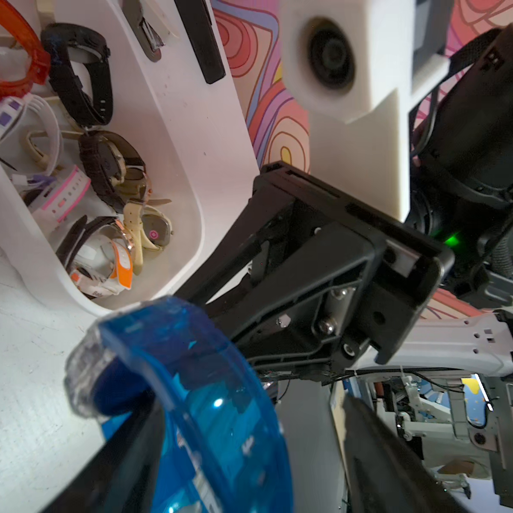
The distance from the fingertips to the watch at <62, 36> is two hundred seventy-four millimetres.
